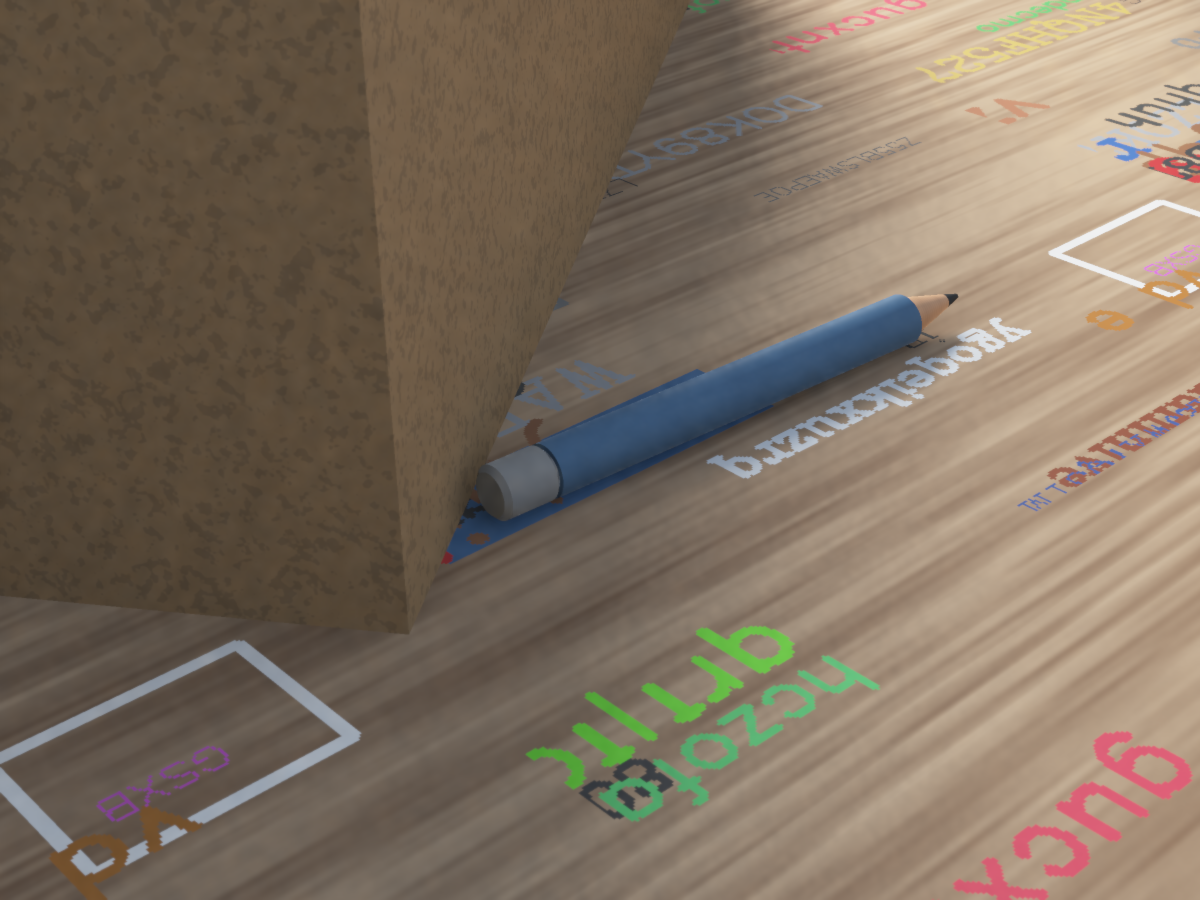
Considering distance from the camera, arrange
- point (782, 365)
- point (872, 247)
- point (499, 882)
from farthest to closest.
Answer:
point (872, 247) > point (782, 365) > point (499, 882)

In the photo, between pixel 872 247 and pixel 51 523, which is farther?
pixel 872 247

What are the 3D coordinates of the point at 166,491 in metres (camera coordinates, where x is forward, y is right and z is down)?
(0.277, -0.065, 0.006)

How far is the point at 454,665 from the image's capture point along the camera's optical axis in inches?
10.87

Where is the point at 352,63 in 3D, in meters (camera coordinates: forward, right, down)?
(0.238, -0.032, -0.050)

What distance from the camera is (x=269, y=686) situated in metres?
0.272

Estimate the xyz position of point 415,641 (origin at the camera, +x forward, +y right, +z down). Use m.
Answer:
(0.282, -0.028, 0.029)

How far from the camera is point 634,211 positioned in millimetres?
423

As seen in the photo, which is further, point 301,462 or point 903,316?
point 903,316

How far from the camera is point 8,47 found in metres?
0.245

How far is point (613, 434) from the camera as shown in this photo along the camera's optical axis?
1.040 feet

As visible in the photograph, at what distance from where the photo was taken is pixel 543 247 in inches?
14.33

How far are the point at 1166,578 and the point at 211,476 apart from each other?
0.149 m

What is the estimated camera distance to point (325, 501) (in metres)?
0.273

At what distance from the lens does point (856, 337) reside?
34.9 cm

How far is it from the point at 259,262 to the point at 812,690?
0.100 m

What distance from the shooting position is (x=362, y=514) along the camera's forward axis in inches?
10.76

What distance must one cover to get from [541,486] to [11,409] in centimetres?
8.5

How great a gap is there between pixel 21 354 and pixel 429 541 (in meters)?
0.067

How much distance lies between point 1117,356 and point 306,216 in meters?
0.177

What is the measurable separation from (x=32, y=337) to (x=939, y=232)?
215mm

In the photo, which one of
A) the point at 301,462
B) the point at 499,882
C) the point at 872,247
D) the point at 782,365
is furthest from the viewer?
the point at 872,247

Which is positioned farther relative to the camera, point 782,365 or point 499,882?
point 782,365
